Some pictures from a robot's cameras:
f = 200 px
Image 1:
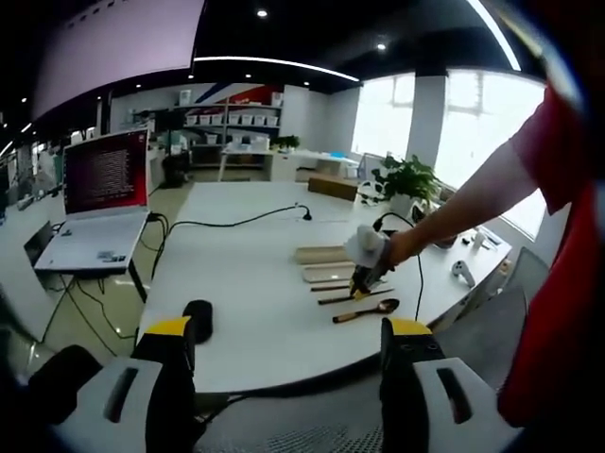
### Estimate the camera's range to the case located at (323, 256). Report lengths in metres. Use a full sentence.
Along the camera's viewing axis, the case located at (323, 256) is 0.59 metres out.

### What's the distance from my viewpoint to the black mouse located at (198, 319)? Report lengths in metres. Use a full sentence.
The black mouse located at (198, 319) has a depth from the camera of 0.31 metres.

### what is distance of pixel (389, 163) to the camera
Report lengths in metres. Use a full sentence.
Seen from the camera, pixel (389, 163) lies at a depth of 1.07 metres.

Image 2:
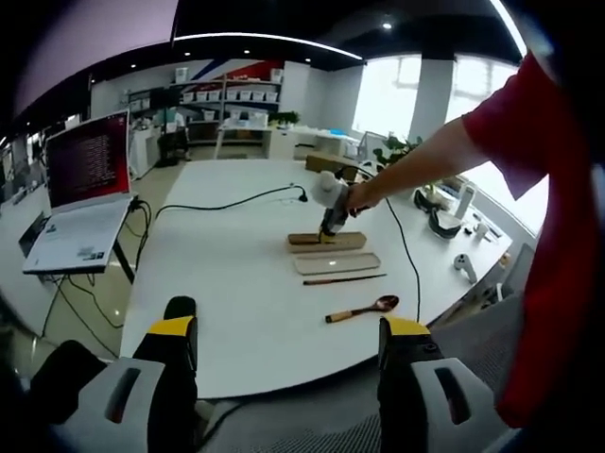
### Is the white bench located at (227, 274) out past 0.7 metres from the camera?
No

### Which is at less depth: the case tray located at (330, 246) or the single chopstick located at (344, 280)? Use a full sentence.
Weighing the case tray located at (330, 246) against the single chopstick located at (344, 280) for camera distance, the nearer is the single chopstick.

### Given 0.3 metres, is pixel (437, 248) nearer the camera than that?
No

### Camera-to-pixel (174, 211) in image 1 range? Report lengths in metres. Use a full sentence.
The distance between the lens and pixel (174, 211) in image 1 is 2.59 metres.

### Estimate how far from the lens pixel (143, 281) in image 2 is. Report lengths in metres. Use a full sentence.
The image puts pixel (143, 281) in image 2 at a depth of 0.34 metres.

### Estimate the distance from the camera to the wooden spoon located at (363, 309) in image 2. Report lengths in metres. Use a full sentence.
The estimated depth of the wooden spoon located at (363, 309) in image 2 from the camera is 0.38 metres.

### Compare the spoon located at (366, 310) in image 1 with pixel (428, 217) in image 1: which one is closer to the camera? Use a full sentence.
Out of the spoon located at (366, 310) in image 1 and pixel (428, 217) in image 1, closest to the camera is pixel (428, 217) in image 1.

